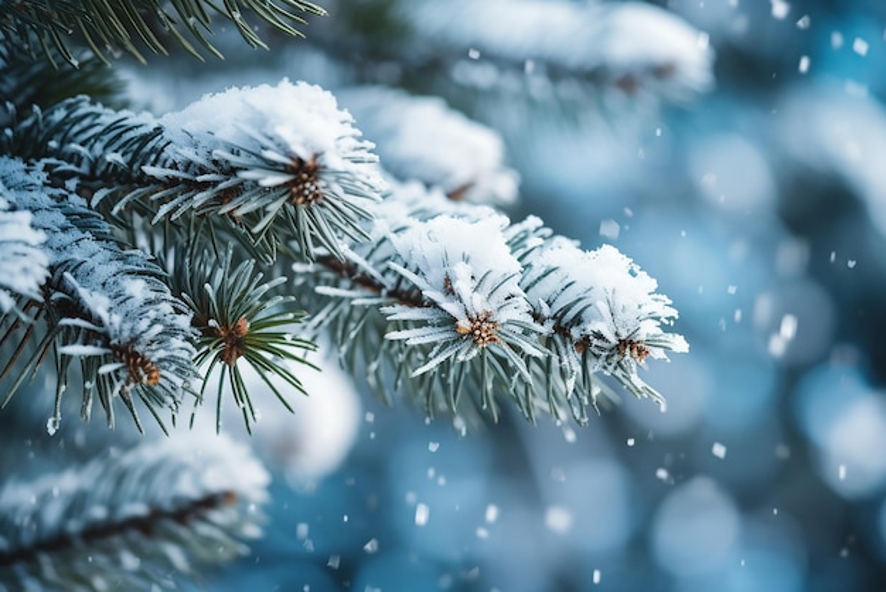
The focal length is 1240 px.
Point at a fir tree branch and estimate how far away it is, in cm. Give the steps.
Location: (487, 310)
Edges: (303, 279), (685, 344)
Apparent span = sqrt((685 - 303)^2 + (344 - 279)^2) = 387 px
Actual span ≈ 14.0 cm
Depth = focal length * actual span / apparent span = 1240 * 14.0 / 387 = 44.9 cm
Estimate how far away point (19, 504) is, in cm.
60.4
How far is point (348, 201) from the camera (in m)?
0.43
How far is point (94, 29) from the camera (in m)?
0.47
